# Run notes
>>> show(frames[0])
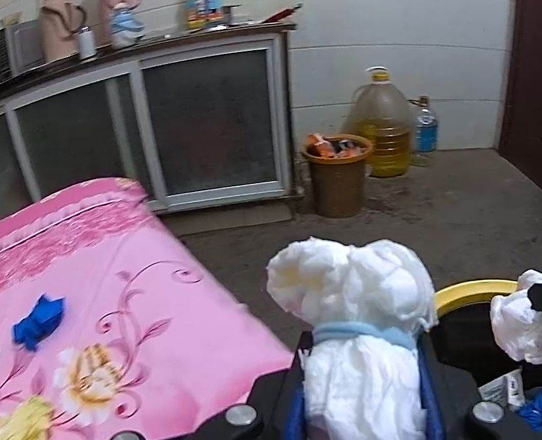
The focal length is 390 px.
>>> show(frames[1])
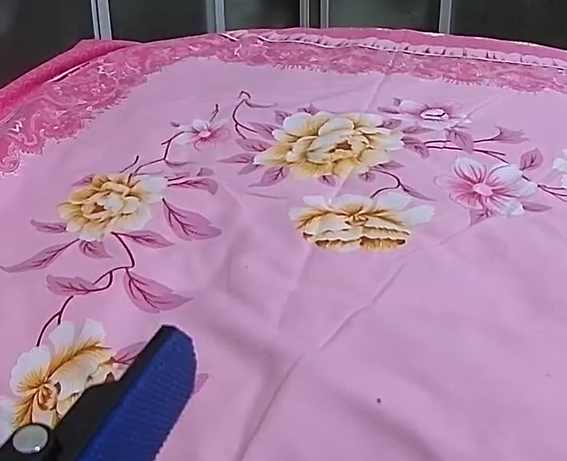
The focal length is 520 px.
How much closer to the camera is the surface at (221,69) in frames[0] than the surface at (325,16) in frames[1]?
74.0 centimeters.
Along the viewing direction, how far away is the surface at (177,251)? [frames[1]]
Approx. 35.3 centimeters.
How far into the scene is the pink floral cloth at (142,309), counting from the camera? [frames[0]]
Approx. 40.6 centimeters.
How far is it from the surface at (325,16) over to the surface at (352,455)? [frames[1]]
Approx. 198.3 centimeters.
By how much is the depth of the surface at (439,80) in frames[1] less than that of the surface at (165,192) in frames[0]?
80.2 centimeters.
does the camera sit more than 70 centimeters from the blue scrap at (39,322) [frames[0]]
Nope.
